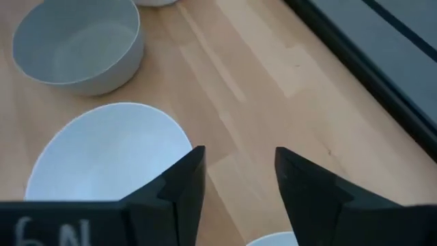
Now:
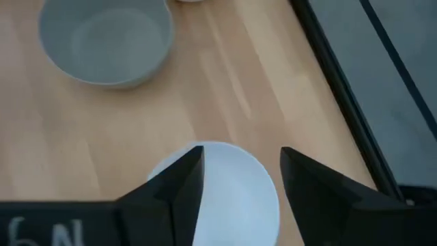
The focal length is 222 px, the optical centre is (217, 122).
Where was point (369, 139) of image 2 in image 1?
[396, 96]
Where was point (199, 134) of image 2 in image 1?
[187, 126]
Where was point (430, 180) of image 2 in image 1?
out of view
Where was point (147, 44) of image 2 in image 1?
[127, 49]
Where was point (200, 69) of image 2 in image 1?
[182, 62]
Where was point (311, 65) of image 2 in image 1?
[304, 36]
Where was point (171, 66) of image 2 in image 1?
[152, 65]
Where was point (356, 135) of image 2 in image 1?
[379, 96]
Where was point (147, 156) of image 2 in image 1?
[132, 158]
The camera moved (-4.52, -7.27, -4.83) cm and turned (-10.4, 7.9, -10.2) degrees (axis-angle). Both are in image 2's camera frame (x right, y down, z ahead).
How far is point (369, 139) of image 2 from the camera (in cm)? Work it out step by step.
In image 1: (396, 96)
Lens distortion: small
Corrected for the turn = (396, 96) rotated by (10.4, -7.9, 10.2) degrees = (359, 86)
Disparity in y = 86 - 139 = -53 px
Pixels from centre = 86 - 122 = -36 px
Depth = (focal length * move down - pixels from centre * move ahead) / disparity = (222 * (-7.27) - (-36) * (-4.83)) / (-53) = (-1613.94 - 173.88) / (-53) = -1787.82 / (-53) = 33.7 cm
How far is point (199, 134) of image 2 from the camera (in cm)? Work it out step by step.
In image 1: (187, 126)
Lens distortion: small
Corrected for the turn = (187, 126) rotated by (10.4, -7.9, 10.2) degrees = (158, 77)
Disparity in y = 77 - 134 = -57 px
Pixels from centre = 77 - 122 = -45 px
Depth = (focal length * move down - pixels from centre * move ahead) / disparity = (222 * (-7.27) - (-45) * (-4.83)) / (-57) = (-1613.94 - 217.35) / (-57) = -1831.29 / (-57) = 32.1 cm
